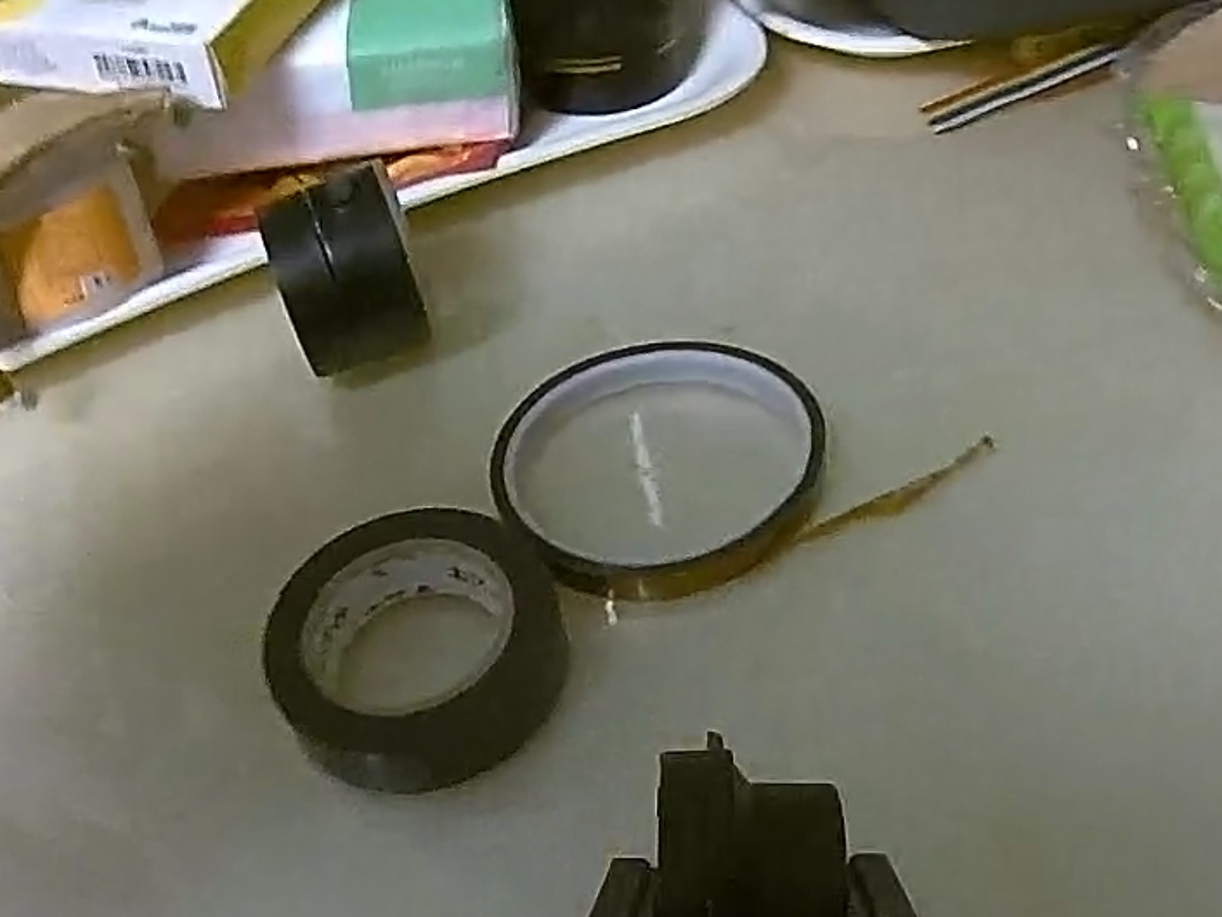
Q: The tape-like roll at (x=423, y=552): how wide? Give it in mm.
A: about 71 mm
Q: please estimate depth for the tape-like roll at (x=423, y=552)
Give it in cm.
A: about 31.8 cm
